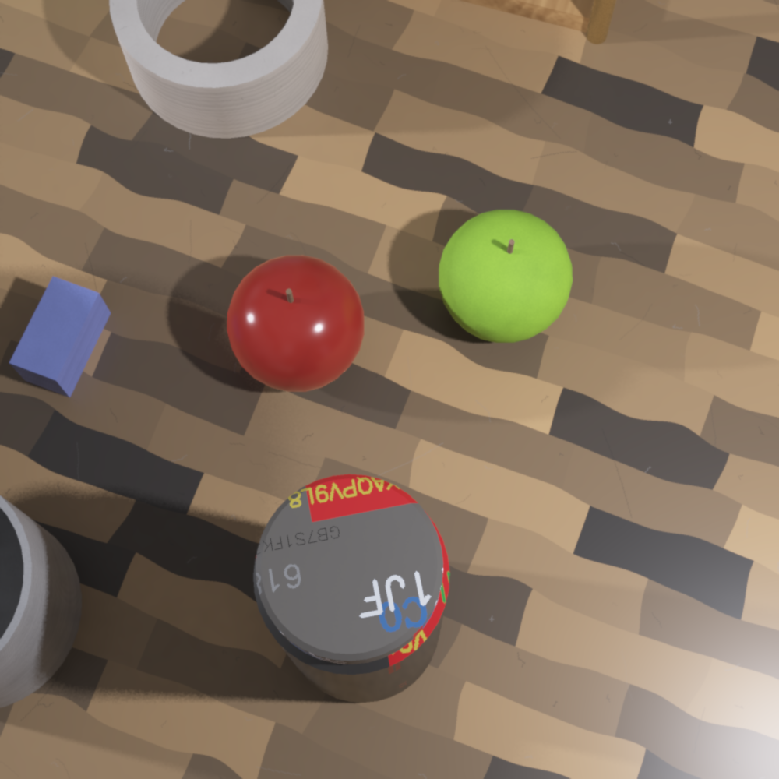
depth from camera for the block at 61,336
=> about 59.0 centimeters
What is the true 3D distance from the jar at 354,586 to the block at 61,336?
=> about 23.2 centimeters
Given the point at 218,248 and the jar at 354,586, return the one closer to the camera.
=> the jar at 354,586
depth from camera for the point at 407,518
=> about 43.3 centimeters
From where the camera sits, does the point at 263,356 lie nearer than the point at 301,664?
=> nope
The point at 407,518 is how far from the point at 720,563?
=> about 20.9 centimeters
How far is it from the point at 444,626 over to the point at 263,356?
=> about 14.4 centimeters
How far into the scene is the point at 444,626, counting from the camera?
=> about 57.3 centimeters
